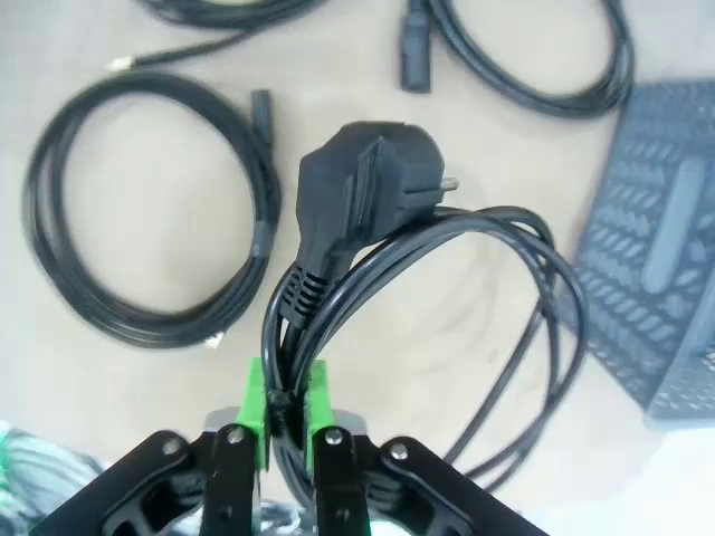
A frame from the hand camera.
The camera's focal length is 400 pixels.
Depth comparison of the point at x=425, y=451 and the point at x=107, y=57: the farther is the point at x=107, y=57.
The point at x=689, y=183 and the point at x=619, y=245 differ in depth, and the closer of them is the point at x=689, y=183.
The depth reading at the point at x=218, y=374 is 26.7 centimetres.
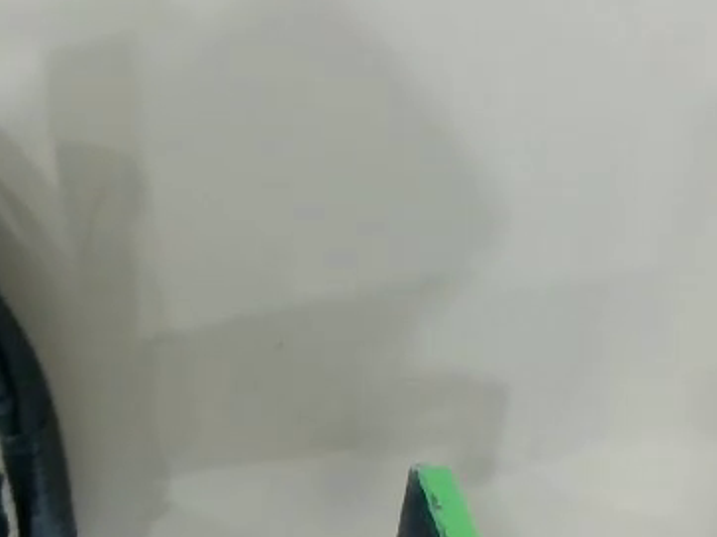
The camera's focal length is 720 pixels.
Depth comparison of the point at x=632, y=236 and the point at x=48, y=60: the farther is the point at x=632, y=236.
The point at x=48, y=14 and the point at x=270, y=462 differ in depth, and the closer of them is the point at x=48, y=14.
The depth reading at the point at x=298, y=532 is 16.2 centimetres.
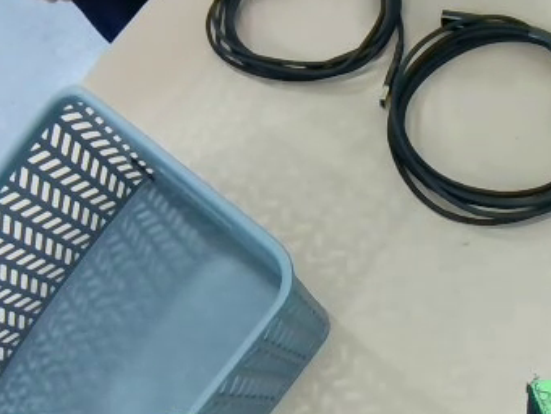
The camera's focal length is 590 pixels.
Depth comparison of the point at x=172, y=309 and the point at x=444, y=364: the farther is the point at x=172, y=309.
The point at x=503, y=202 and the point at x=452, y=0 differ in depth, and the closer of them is the point at x=503, y=202.
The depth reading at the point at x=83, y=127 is 40.5 centimetres.
